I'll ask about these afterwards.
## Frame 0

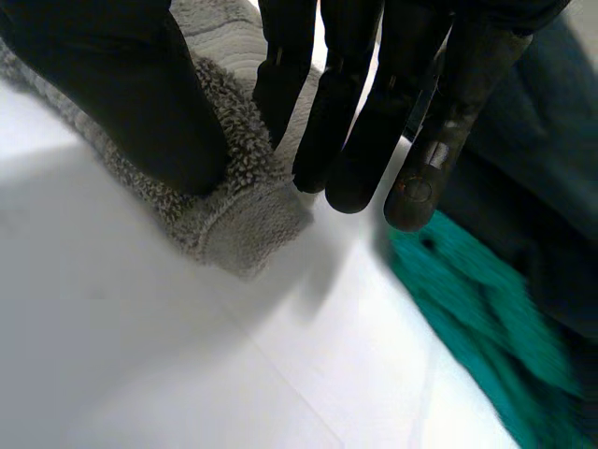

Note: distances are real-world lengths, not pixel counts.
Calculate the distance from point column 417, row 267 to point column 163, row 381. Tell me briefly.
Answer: The distance is about 13 centimeters.
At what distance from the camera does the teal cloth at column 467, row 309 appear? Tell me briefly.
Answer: It's about 19 centimeters away.
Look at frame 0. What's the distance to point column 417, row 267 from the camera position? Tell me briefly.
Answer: About 19 centimeters.
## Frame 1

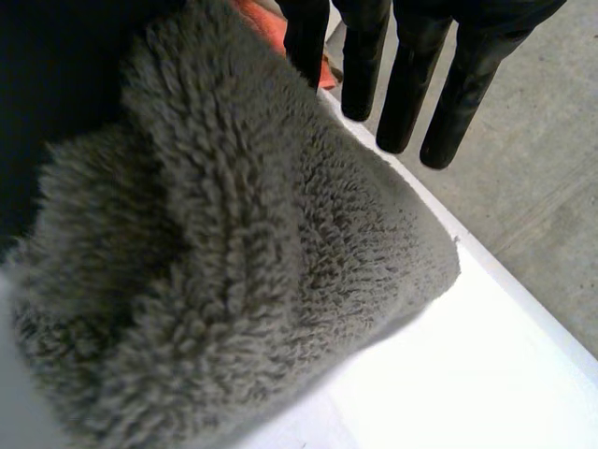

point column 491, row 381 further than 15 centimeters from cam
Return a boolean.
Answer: True
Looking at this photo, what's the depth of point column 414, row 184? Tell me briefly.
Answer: The camera is 62 centimeters from point column 414, row 184.
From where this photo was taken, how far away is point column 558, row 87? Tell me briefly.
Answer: 55 centimeters.
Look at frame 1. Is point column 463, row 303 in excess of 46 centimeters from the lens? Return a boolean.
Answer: False
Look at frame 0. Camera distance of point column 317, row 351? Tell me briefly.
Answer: It's about 16 centimeters away.
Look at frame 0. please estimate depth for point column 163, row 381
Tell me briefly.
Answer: It's roughly 12 centimeters from the lens.
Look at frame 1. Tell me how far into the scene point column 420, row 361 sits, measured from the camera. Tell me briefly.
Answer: It's 18 centimeters away.
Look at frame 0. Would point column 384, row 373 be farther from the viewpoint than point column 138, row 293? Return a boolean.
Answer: True
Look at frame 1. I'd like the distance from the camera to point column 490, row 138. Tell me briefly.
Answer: 60 centimeters or so.
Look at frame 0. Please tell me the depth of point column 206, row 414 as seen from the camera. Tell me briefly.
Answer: It's 12 centimeters away.
